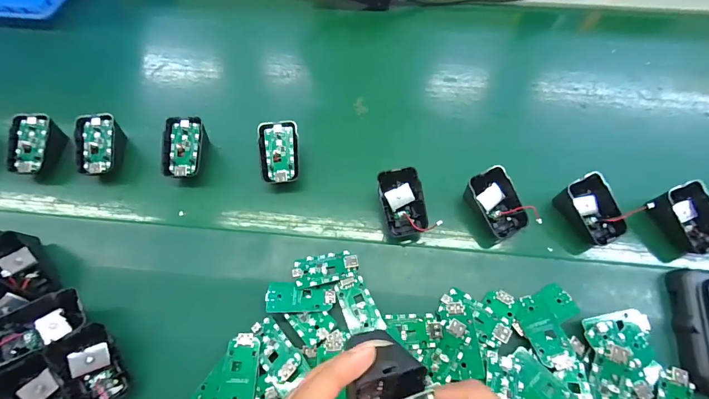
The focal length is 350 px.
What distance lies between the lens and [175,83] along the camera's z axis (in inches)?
18.84

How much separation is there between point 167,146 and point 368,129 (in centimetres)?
30.1

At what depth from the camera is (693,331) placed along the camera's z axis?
312mm

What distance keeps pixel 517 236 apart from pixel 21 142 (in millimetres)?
575

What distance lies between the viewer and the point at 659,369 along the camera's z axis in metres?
0.30

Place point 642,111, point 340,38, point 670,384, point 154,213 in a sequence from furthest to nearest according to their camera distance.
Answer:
point 340,38, point 642,111, point 154,213, point 670,384

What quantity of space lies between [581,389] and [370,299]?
190mm

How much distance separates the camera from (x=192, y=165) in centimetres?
39.5

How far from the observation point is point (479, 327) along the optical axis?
31.5 cm

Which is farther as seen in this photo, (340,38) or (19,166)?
(340,38)

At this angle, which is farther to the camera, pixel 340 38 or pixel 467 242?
pixel 340 38

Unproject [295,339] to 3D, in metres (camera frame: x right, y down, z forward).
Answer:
(-0.053, 0.125, 0.313)

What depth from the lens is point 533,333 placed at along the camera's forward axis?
1.035 feet

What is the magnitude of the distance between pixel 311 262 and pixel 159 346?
156mm

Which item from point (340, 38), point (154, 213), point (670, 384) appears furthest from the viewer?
point (340, 38)

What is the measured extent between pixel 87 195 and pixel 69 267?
0.09m

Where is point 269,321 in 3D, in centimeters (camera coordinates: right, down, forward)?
(-8.1, 11.6, 33.3)

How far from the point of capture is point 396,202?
0.37 m

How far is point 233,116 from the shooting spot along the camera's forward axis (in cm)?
50.1

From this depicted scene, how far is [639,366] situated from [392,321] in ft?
0.69

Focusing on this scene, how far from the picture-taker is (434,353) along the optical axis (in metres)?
0.31

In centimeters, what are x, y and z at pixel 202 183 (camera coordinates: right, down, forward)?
(-18.5, -1.9, 42.7)

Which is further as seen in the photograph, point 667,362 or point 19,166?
point 19,166
